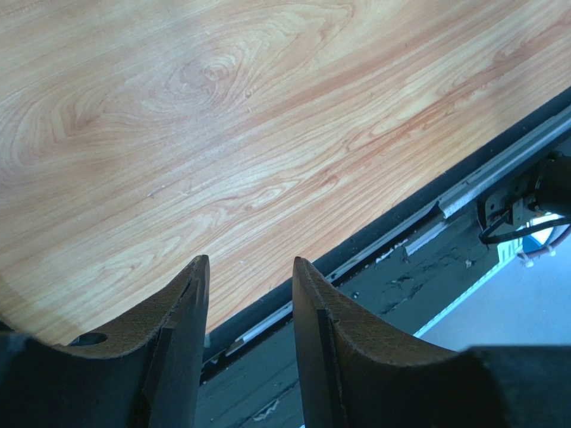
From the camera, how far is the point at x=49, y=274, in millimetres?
214 millimetres.
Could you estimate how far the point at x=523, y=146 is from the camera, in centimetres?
42.8 centimetres.
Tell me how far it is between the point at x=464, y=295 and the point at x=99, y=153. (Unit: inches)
16.0 inches.
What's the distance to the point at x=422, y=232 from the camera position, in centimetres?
38.3 centimetres.
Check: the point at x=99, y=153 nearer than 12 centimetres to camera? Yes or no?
No.
